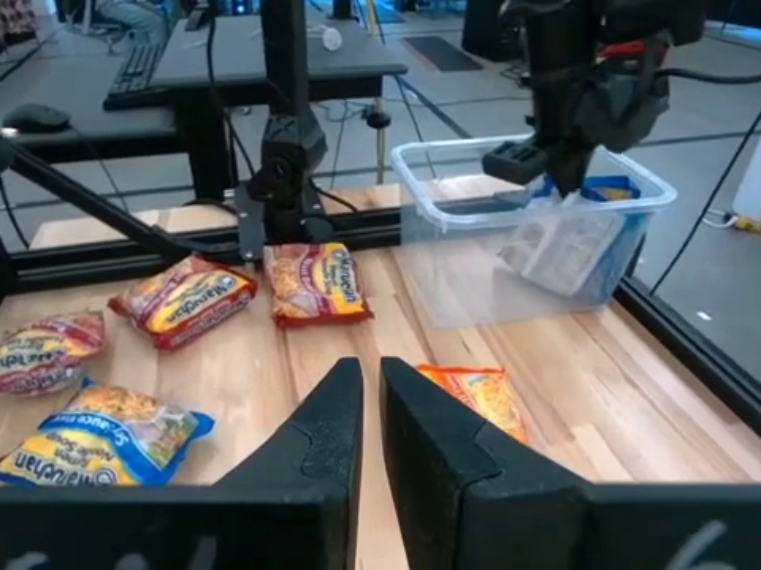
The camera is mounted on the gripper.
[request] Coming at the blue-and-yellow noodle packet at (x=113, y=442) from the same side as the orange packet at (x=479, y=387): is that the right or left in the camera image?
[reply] right
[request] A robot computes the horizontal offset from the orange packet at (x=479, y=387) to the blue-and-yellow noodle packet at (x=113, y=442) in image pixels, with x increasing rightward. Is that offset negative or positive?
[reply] negative
